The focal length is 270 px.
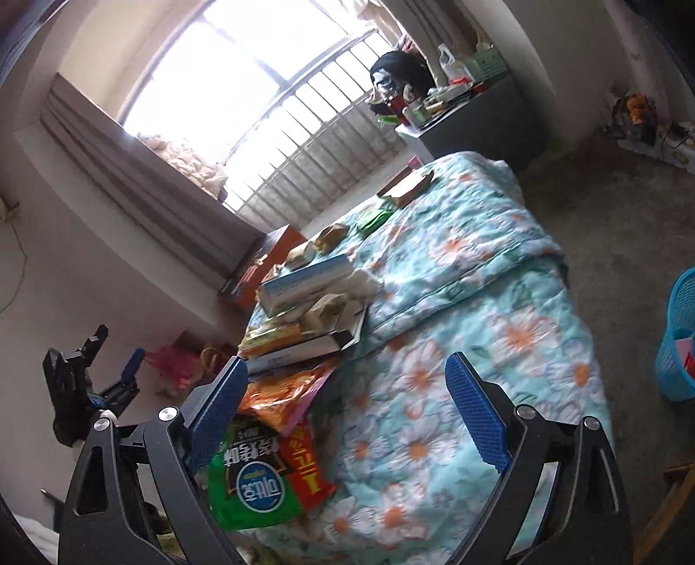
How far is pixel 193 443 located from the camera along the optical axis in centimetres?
6.4

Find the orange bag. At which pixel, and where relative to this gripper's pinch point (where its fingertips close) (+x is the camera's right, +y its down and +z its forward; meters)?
(282, 391), offset (-0.068, 0.077, 0.140)

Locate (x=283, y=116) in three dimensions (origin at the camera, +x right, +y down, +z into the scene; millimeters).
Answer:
(-515, -1438, 1888)

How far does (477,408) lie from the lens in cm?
7.9

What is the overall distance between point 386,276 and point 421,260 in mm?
58

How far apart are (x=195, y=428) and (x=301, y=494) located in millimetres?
208

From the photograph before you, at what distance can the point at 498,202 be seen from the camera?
0.972 ft

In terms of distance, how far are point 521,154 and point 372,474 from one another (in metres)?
1.298

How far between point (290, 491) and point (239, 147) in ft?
8.126

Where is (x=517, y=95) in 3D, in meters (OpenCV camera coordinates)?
(0.734, -0.813, 0.731)

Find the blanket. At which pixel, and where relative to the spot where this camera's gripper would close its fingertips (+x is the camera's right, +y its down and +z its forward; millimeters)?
(478,270), offset (139, -54, 126)

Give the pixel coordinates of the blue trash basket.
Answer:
(678, 339)

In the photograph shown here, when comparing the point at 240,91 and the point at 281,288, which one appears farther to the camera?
the point at 240,91

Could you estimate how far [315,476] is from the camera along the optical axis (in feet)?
0.713

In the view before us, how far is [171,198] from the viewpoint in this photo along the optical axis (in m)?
1.247

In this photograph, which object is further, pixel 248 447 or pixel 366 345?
pixel 366 345

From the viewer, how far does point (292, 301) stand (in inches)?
13.43

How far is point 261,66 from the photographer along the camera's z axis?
1.603m

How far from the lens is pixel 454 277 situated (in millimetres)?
272

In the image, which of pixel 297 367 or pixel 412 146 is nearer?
pixel 297 367
